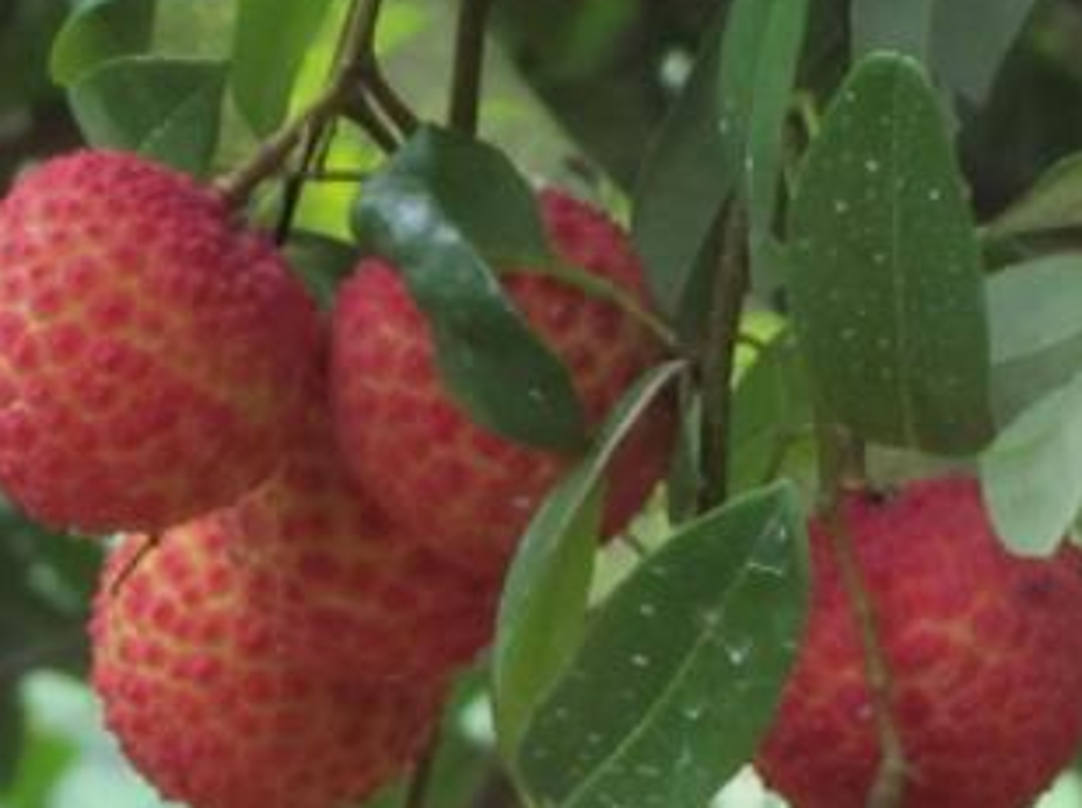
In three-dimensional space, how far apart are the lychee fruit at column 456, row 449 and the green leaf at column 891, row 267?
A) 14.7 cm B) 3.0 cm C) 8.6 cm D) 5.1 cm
D) 5.1 cm
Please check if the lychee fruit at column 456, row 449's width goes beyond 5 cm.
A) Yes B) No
B) No
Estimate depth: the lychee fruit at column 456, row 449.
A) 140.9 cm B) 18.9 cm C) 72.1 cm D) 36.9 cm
C) 72.1 cm
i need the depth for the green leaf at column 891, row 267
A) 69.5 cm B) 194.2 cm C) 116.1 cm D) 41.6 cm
A) 69.5 cm
